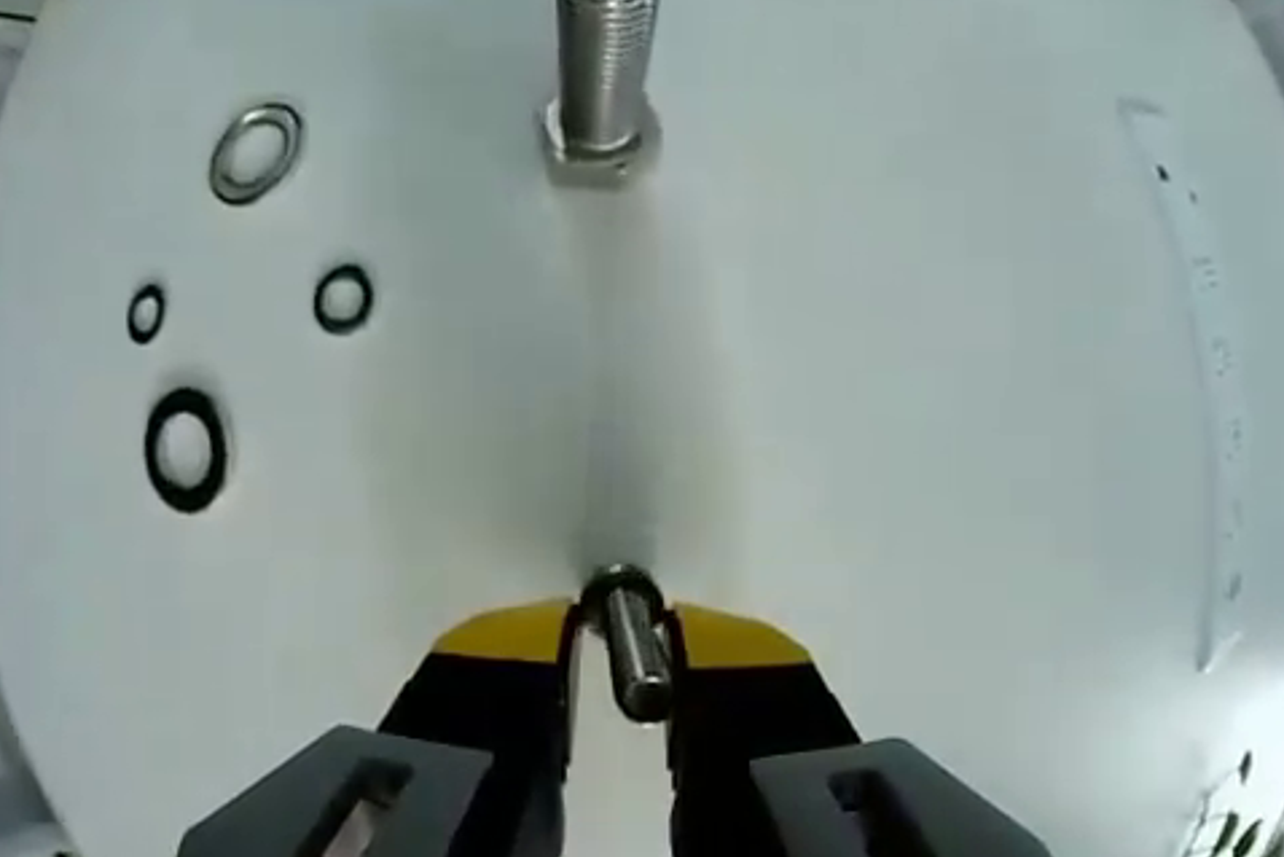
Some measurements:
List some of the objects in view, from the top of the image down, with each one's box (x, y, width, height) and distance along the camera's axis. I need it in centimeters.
silver metal washer: [210, 102, 94, 102], 14.7 cm
black rubber ring: [142, 387, 86, 126], 13.3 cm

